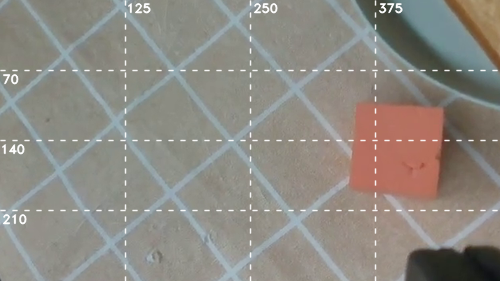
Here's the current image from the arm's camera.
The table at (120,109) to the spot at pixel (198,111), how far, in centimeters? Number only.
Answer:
4.1
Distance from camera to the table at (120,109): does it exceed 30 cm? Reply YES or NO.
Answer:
YES
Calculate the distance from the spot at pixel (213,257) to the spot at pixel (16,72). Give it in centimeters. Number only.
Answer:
14.7
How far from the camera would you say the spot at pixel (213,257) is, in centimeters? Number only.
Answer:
34.8
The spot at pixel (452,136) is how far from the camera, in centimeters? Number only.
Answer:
33.8
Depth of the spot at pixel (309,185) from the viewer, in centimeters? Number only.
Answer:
34.6
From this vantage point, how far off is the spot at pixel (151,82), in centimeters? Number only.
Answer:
36.7
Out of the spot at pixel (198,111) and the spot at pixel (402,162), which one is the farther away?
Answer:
spot at pixel (198,111)
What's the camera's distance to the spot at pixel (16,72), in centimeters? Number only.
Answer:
38.1
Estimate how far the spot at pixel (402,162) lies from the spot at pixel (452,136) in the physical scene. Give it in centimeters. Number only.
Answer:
4.3
